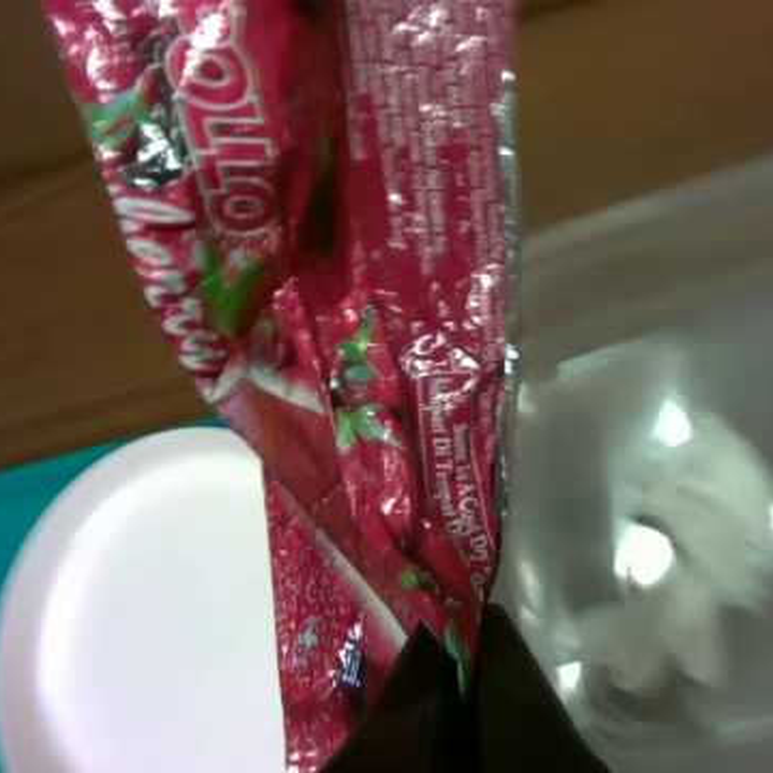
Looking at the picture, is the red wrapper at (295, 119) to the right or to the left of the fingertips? Left
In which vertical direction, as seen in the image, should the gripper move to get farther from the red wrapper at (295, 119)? Down
